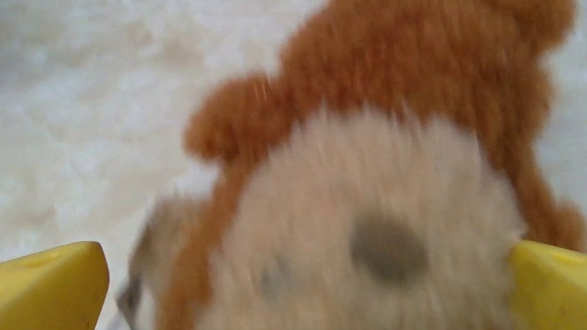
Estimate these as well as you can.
The gripper is lined up with the brown fluffy plush toy once it moves 2 cm right and 2 cm up.
